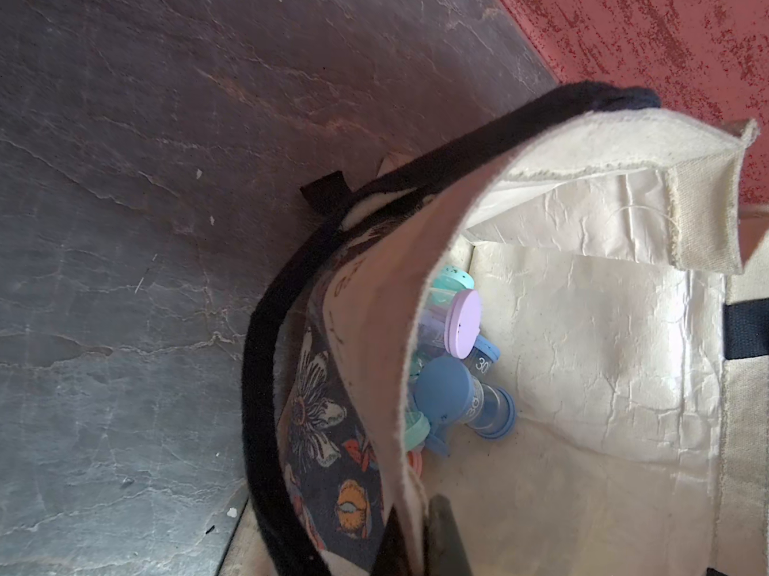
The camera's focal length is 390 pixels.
the bag at [578, 202] separation from fingertips - 21cm
